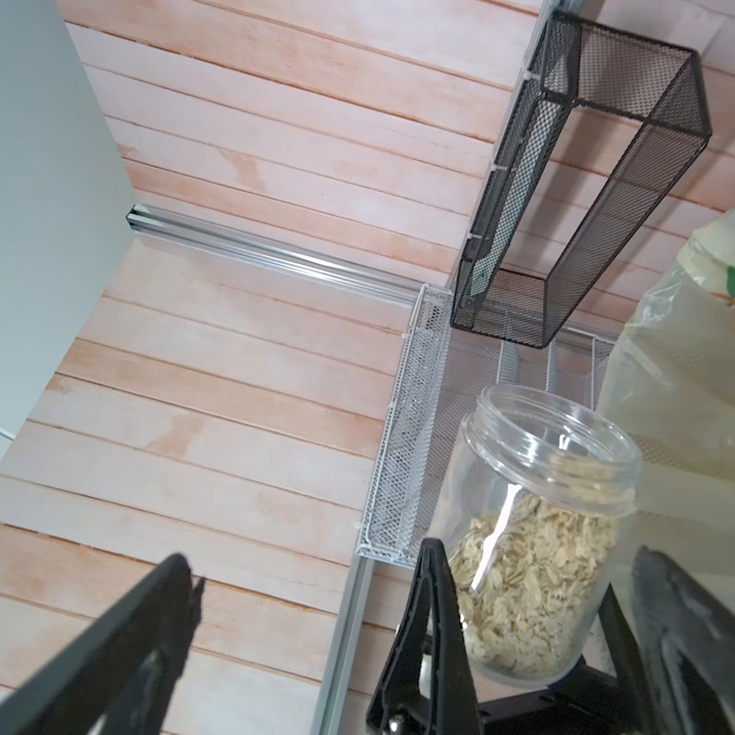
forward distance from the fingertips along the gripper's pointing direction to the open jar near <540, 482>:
6 cm
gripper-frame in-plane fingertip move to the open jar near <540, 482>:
4 cm right and 4 cm down
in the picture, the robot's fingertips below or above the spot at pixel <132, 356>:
below
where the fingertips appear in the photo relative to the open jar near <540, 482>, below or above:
below
